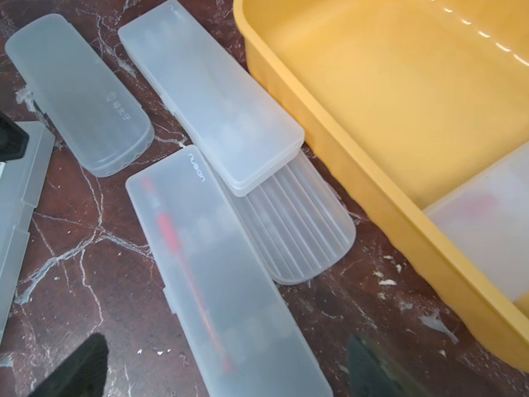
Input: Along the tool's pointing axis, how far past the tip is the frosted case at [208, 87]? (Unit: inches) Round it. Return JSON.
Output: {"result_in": 7}
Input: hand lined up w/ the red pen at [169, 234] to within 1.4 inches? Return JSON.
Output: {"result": false}
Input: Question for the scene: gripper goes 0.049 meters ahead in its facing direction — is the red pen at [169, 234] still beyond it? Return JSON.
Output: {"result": true}
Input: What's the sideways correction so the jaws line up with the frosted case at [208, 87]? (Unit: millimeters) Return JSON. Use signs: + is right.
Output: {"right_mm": -16}
